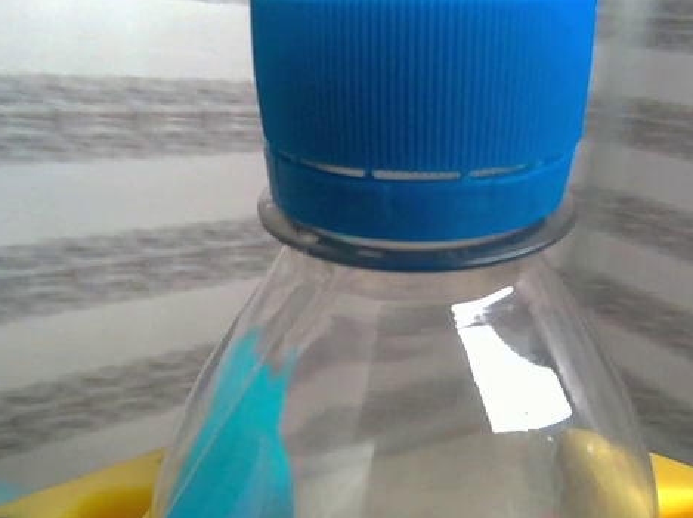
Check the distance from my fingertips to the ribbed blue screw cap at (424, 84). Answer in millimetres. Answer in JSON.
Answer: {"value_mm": 60}
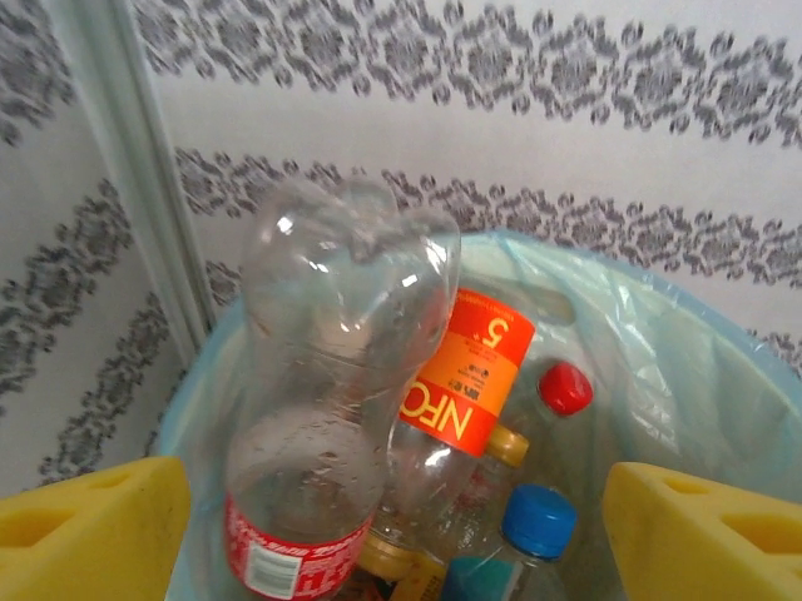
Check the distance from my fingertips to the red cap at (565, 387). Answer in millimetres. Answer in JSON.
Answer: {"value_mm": 229}
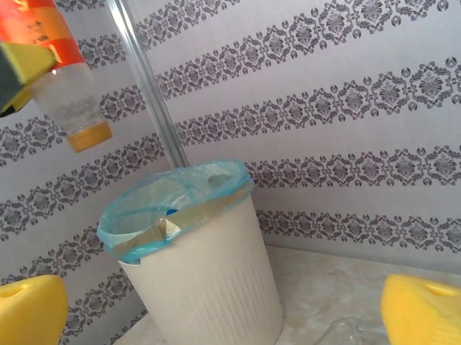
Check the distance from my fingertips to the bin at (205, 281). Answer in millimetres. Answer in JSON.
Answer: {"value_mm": 415}
